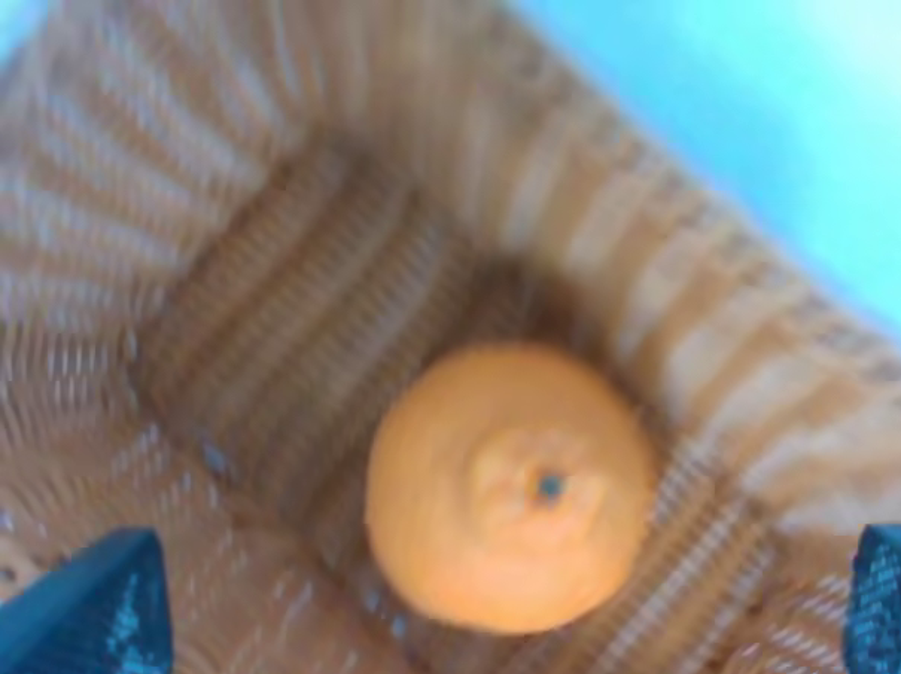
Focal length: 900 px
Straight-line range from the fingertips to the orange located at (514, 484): 13 cm.
